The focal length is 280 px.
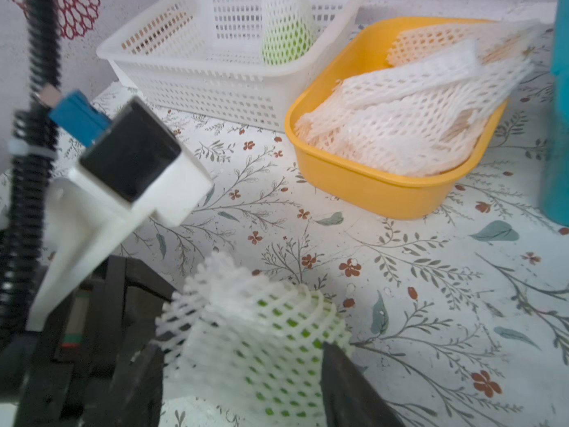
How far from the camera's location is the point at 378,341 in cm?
22.1

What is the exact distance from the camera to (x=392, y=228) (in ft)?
0.898

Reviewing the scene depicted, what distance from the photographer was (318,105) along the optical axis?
1.048 ft

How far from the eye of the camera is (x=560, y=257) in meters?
0.247

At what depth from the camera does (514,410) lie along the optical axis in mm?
196

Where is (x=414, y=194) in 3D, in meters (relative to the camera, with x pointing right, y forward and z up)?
(0.099, 0.232, 0.015)

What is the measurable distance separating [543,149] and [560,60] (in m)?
0.121

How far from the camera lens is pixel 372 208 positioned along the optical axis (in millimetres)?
271

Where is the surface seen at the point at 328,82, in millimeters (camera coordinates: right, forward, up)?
(48, 325, 141)

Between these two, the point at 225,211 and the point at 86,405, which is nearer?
the point at 86,405

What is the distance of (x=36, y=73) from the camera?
0.272 feet

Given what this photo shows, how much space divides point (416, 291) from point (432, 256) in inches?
1.38

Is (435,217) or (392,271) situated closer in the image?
(392,271)

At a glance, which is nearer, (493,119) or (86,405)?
(86,405)

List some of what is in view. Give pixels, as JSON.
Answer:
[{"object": "netted fruit", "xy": [260, 338]}]

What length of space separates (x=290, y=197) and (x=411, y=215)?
4.54 inches

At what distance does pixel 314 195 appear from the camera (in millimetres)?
305

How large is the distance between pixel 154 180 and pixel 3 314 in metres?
0.065
